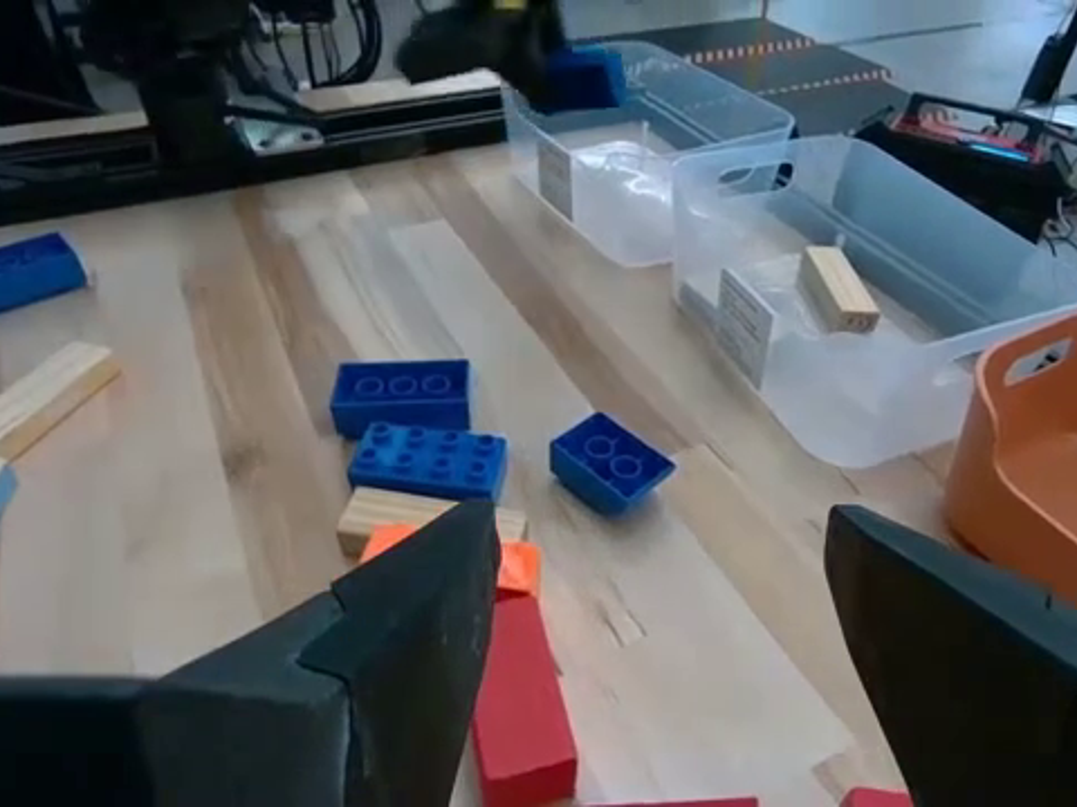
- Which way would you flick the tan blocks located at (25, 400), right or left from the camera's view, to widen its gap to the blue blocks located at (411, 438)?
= left
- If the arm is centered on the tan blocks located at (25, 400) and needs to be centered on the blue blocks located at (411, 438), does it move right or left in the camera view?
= right
